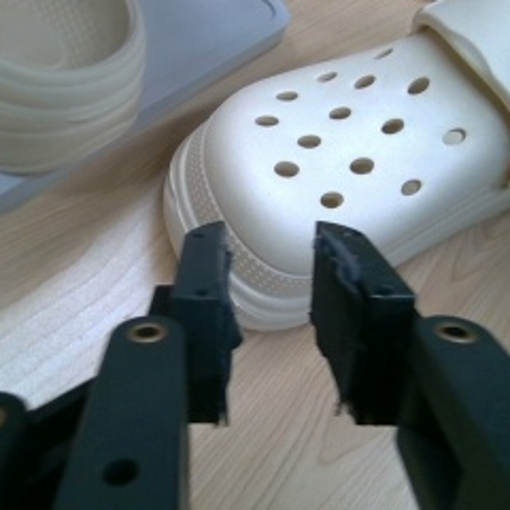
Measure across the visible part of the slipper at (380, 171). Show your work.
Real size ~ 9.1 cm
Opposite edges: (320, 65), (424, 248)
Size in the image = sqrt((424 - 320)**2 + (248 - 65)**2) = 210 px
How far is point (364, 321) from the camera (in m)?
0.078
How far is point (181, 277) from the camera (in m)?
0.084
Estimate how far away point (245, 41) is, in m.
0.272
